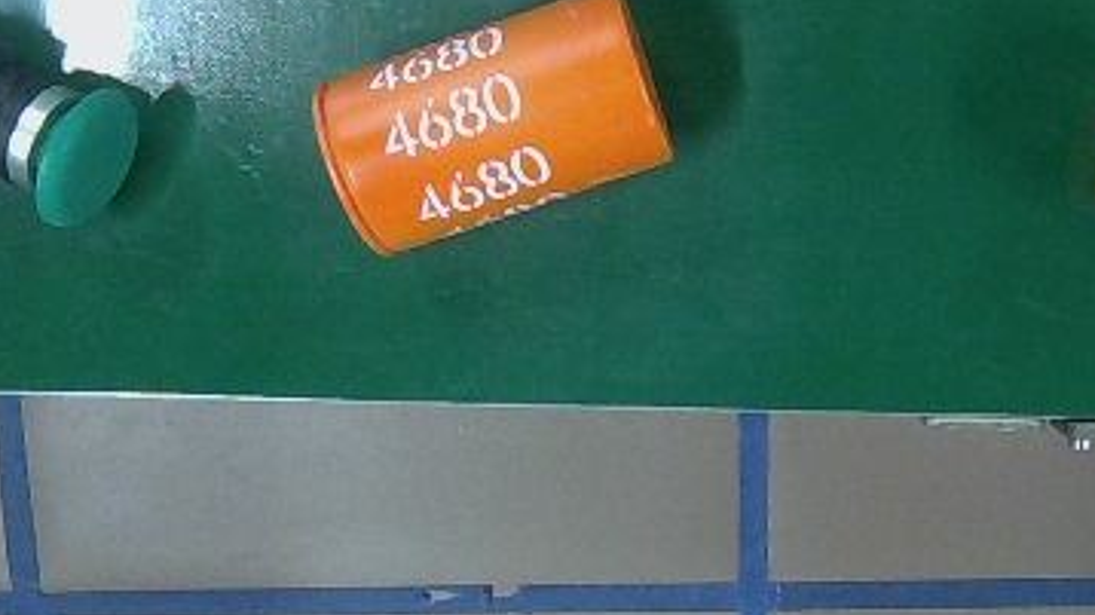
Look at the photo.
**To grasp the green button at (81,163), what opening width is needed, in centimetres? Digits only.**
2.5

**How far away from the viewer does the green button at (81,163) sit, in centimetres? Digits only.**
36.9

